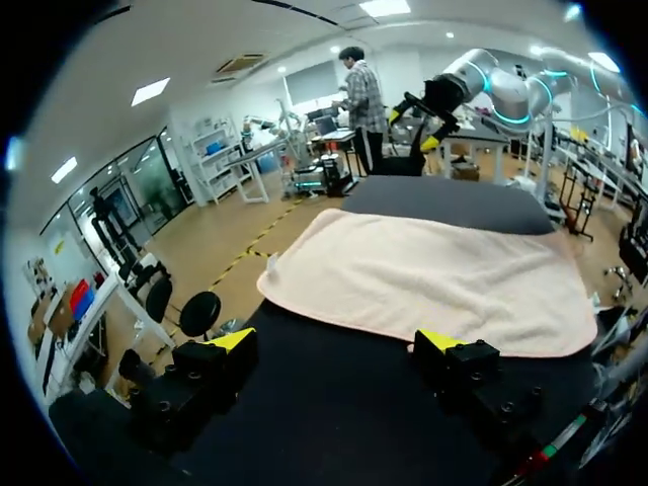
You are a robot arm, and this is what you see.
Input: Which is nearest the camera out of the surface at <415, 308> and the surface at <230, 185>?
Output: surface at <415, 308>
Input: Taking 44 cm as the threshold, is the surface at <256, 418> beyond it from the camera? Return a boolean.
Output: false
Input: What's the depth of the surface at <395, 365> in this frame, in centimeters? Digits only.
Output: 26
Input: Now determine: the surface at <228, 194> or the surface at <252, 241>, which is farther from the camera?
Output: surface at <228, 194>
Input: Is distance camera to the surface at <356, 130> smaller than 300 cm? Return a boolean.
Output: true
